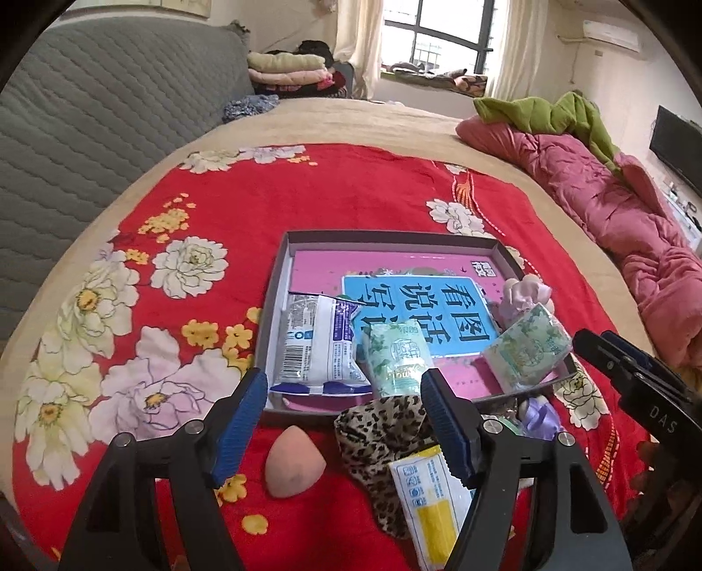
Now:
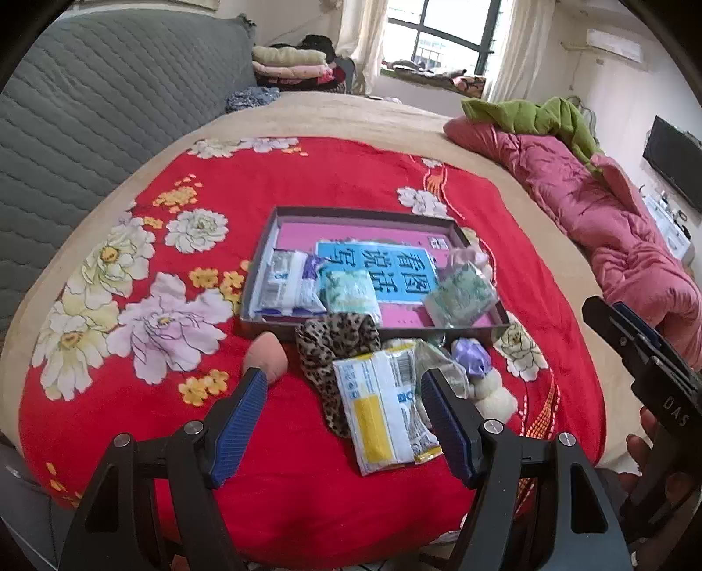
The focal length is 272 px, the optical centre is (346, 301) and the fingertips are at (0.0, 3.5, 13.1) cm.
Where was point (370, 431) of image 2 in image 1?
[437, 536]
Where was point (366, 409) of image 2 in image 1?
[433, 516]
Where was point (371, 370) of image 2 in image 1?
[441, 471]
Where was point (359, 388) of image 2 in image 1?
[425, 495]
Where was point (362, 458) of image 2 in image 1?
[424, 560]
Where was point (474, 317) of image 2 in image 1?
[547, 373]
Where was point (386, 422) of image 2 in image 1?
[456, 526]
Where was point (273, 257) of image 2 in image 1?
[290, 304]
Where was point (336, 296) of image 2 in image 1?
[383, 365]
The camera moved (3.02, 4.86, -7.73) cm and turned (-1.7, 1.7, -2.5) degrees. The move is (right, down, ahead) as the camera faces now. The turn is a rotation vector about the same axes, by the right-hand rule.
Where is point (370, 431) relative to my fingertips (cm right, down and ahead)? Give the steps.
In image 1: (437, 536)
Lens distortion: too large to triangulate
Depth: about 20.4 cm
Right of the camera: about 2.0 cm
Down from the camera: about 10.6 cm
Offset = (right, down, depth) - fingertips = (2.0, 10.6, 20.4) - (0.0, 3.5, 13.1) = (2.0, 7.1, 7.3) cm
Between the fingers? no
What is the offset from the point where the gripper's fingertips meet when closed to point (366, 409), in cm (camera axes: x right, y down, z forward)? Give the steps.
In image 1: (433, 516)
Lens distortion: too large to triangulate
Depth: about 21.0 cm
Right of the camera: about 1.6 cm
Down from the camera: about 8.9 cm
Offset = (right, down, depth) - fingertips = (1.6, 8.9, 21.0) - (0.0, 3.5, 13.1) = (1.6, 5.4, 7.9) cm
Between the fingers? no
